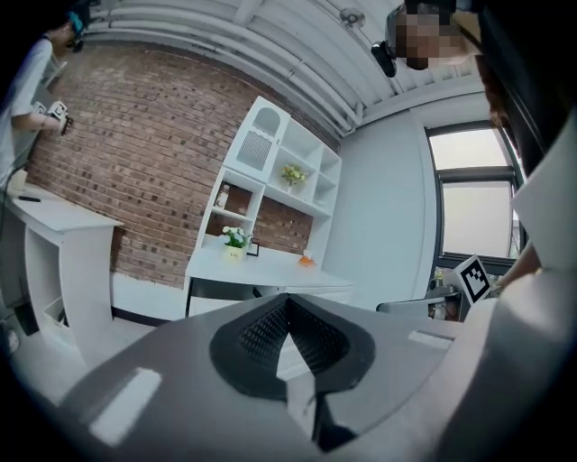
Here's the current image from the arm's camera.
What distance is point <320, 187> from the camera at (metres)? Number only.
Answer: 1.388
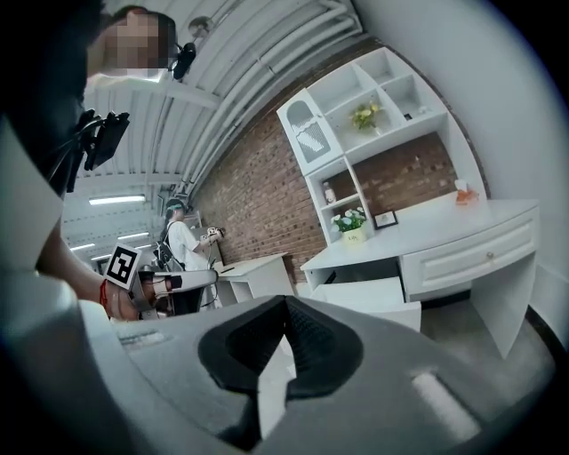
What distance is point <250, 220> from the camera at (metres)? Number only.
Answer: 1.755
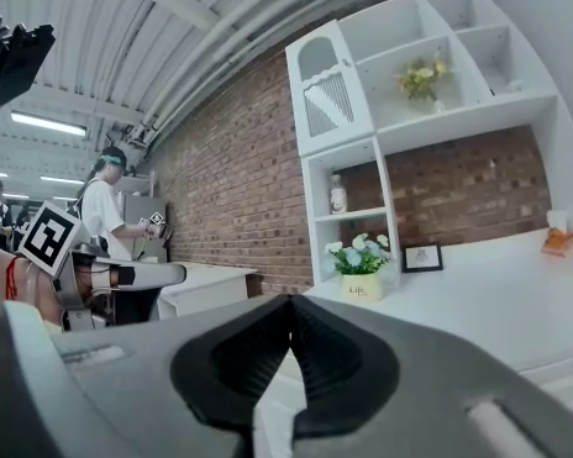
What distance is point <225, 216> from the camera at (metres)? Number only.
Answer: 1.477
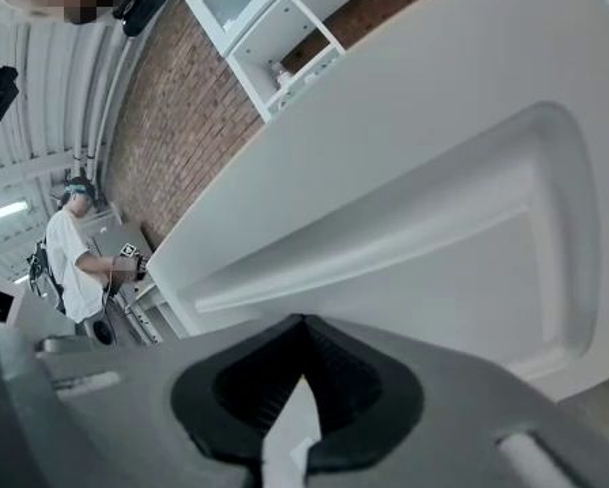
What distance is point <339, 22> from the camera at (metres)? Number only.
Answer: 0.512
